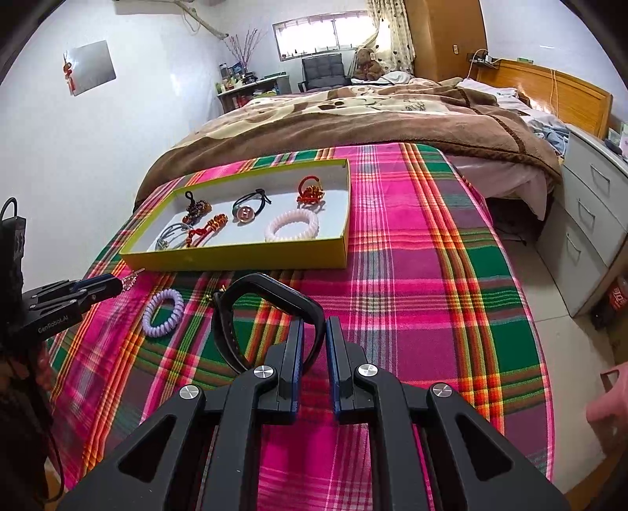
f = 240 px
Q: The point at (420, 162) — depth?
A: 0.306 m
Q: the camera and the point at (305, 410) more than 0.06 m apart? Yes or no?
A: yes
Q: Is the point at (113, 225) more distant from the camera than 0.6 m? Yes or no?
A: yes
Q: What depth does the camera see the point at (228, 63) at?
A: 2.032 m
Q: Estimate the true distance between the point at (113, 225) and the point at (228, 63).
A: 2.350 m
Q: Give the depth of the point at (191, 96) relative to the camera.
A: 1.705 m
